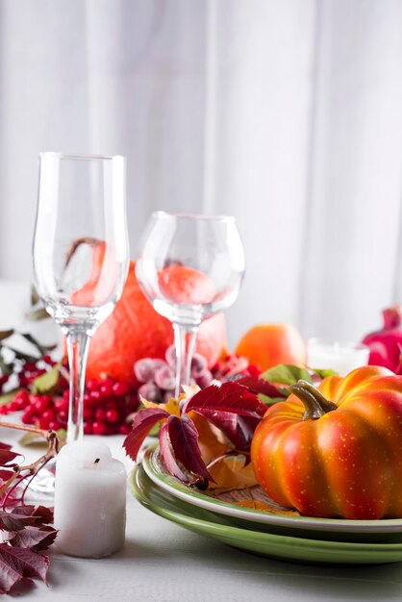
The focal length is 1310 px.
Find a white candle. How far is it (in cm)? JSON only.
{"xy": [89, 500], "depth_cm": 71.2}
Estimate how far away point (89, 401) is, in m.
1.002
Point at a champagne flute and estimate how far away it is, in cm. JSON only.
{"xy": [79, 253], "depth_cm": 82.3}
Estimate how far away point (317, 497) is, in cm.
69.2
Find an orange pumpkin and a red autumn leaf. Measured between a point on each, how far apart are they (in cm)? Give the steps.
Orange pumpkin: at (141, 334), depth ≈ 107.2 cm
Red autumn leaf: at (226, 400), depth ≈ 75.1 cm
Difference in the image plane ≈ 7.0 cm
Depth difference = 107.2 − 75.1 = 32.1 cm
Distance = √(difference in the image plane² + depth difference²) = √(7.0² + 32.1²) = 32.9 cm
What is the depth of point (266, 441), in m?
0.716
